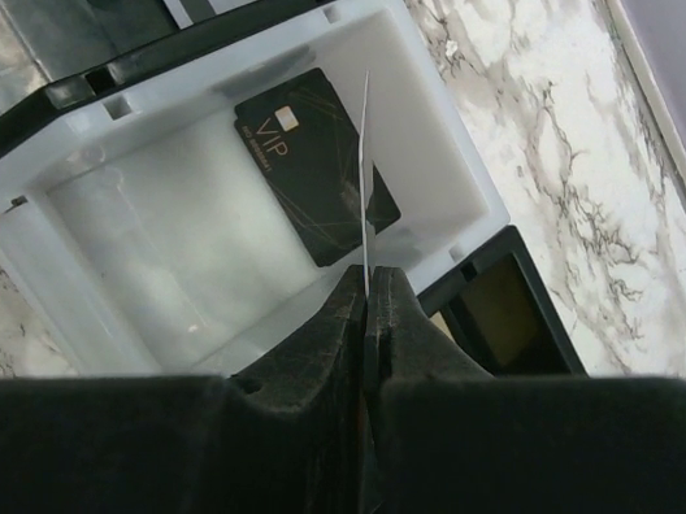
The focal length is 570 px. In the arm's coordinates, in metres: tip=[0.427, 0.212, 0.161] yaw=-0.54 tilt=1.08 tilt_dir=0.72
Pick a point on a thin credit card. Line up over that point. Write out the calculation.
Thin credit card: pixel (294, 125)
Spot straight below the gripper: (236, 276)
Gap right in the image ≈ 0.026 m
Gap up in the image ≈ 0.076 m
Image right, in the arm's axes = (cos(yaw), sin(yaw)) = (cos(-0.54), sin(-0.54)) = (0.858, -0.514)
Image up, in the arm's axes = (-sin(yaw), cos(yaw)) = (0.514, 0.858)
Move = gap right * image right + gap up * image up = 0.026 * (0.858, -0.514) + 0.076 * (0.514, 0.858) = (0.061, 0.052) m
New position = tip + move = (0.427, 0.212) + (0.061, 0.052) = (0.488, 0.264) m
Distance to move = sqrt(0.061^2 + 0.052^2) = 0.080 m
Lined up before moving (within 0.02 m)? 0.080 >= 0.02, so no
